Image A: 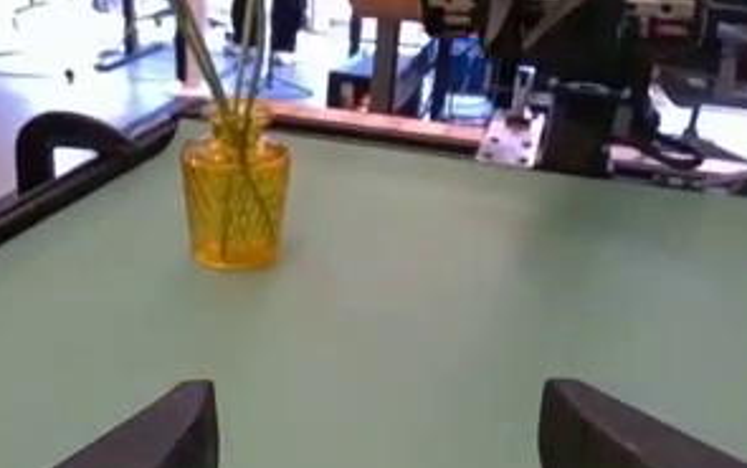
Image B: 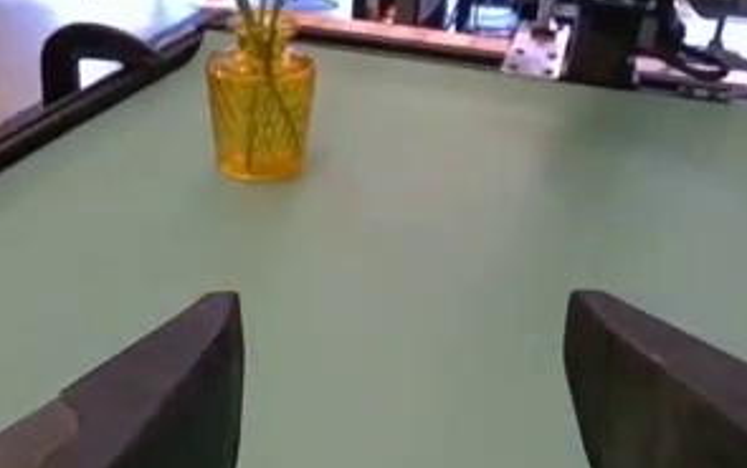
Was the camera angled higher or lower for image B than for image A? Lower.
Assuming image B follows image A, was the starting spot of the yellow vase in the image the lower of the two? Yes.
